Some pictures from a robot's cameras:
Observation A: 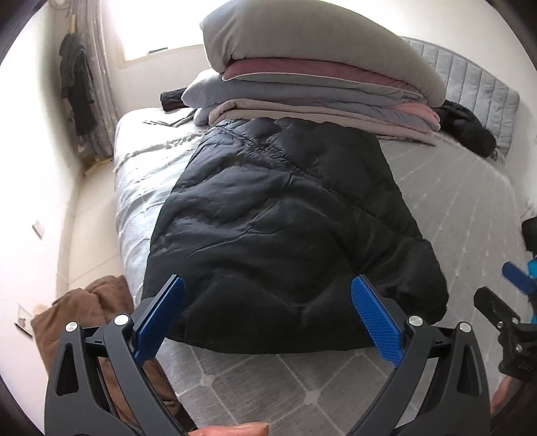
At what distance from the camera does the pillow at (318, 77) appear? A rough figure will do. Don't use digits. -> forty-eight centimetres
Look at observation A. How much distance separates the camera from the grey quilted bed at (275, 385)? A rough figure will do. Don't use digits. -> fourteen centimetres
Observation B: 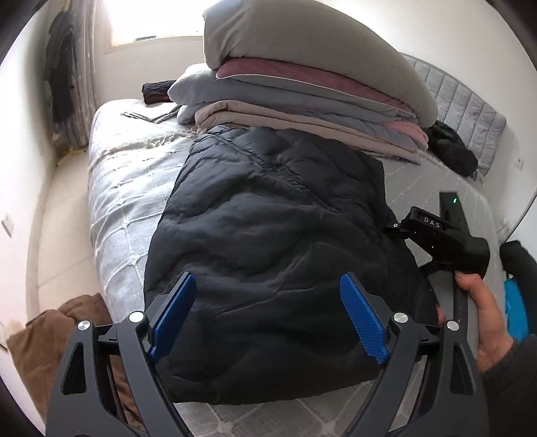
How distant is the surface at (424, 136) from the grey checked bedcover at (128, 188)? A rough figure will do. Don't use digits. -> ninety-nine centimetres
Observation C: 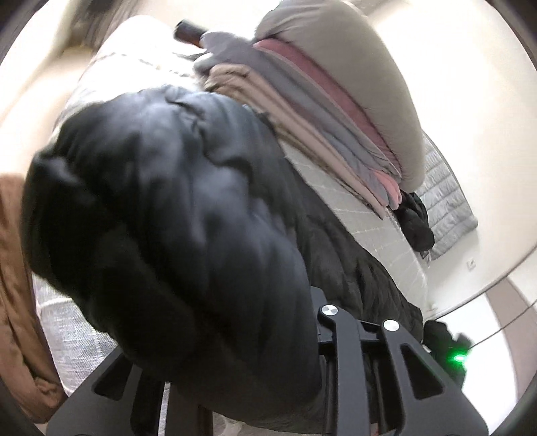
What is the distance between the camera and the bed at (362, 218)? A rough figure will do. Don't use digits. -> sixty centimetres
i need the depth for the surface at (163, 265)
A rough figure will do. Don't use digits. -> five centimetres
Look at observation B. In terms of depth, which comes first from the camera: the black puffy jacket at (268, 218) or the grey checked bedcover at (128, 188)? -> the black puffy jacket
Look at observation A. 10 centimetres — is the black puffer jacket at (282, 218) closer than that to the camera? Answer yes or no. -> no
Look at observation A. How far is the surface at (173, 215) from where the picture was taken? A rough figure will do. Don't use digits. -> eighteen centimetres
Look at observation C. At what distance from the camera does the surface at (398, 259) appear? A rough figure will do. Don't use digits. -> sixty-seven centimetres
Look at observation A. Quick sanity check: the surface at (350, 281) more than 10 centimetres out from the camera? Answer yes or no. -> yes
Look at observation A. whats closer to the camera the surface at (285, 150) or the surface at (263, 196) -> the surface at (263, 196)
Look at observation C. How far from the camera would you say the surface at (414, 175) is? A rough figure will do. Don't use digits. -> sixty-four centimetres
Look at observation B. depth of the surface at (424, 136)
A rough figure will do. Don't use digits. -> sixty-one centimetres
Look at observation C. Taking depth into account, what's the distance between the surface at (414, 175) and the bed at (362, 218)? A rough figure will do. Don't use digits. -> thirty-two centimetres
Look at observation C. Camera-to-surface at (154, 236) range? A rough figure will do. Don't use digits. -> five centimetres
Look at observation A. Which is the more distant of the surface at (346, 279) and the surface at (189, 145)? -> the surface at (189, 145)
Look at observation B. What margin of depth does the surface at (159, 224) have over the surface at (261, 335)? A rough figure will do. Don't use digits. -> seven centimetres
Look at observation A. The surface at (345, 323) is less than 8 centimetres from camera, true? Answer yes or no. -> no
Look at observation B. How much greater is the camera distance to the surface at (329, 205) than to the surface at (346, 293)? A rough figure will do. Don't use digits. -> eight centimetres
